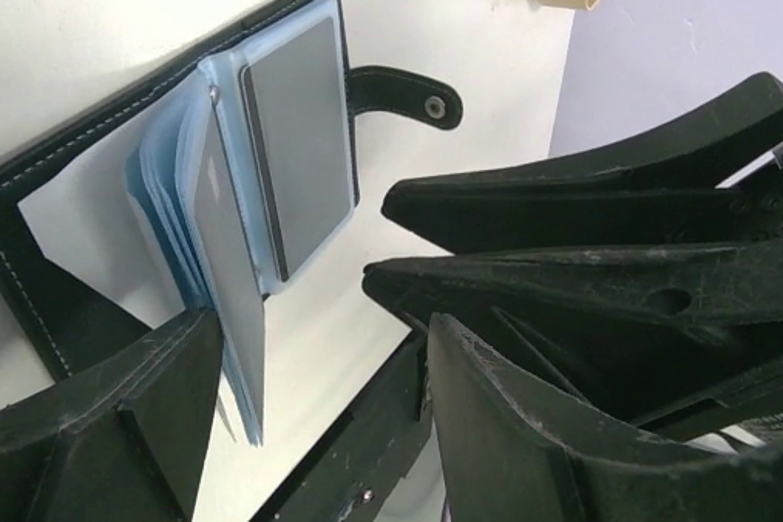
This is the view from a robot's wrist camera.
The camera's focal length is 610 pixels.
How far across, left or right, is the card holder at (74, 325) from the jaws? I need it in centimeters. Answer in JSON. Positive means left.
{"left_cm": 6.5}
